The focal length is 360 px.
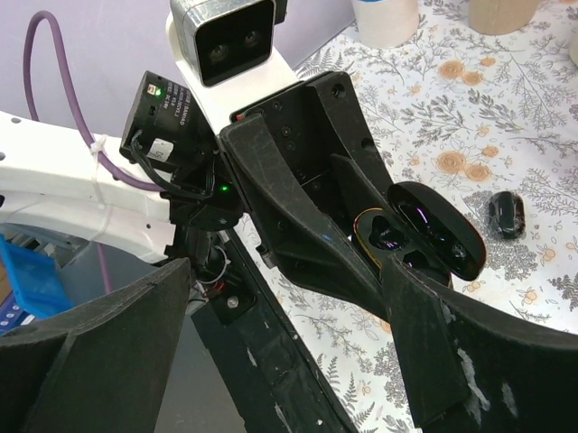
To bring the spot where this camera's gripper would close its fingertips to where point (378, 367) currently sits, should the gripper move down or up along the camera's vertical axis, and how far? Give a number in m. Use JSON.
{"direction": "down", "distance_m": 0.171}

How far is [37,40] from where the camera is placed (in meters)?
0.526

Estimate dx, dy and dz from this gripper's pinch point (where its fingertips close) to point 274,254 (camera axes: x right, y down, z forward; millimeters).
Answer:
(-8, 1, 59)

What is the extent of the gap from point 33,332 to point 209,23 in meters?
0.131

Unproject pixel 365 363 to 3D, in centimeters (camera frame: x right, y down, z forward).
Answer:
(10.0, 18.7, 46.4)

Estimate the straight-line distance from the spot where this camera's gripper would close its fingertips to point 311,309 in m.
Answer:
0.387

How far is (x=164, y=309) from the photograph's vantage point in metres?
0.117

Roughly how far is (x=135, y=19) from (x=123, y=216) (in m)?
0.356

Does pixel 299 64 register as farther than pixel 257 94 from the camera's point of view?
Yes

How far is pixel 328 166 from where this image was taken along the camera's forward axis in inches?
8.18

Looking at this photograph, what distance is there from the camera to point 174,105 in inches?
9.27

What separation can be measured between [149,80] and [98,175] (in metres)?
0.107

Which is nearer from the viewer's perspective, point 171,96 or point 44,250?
point 171,96

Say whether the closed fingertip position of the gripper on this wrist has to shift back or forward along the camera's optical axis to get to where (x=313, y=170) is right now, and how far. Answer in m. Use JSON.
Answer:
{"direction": "forward", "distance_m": 0.056}

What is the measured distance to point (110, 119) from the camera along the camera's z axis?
2.161 feet

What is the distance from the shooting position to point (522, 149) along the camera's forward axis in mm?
500

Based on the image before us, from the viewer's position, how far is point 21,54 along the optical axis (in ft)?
1.719

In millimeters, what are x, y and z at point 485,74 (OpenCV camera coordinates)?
(318, -237, 569)

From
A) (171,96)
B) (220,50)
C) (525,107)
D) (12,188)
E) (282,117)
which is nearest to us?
(220,50)

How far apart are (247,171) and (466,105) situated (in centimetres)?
51.5

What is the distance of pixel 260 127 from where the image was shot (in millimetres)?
172

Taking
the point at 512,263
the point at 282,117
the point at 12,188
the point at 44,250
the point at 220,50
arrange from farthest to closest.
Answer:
the point at 44,250
the point at 512,263
the point at 12,188
the point at 282,117
the point at 220,50

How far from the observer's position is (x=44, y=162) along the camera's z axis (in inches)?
11.21

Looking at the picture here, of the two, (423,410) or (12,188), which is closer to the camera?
(423,410)

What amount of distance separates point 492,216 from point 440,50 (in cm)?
33.3

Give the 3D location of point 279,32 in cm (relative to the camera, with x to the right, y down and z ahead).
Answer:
(-2.0, -38.4, 71.8)

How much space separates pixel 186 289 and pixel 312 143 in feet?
0.349
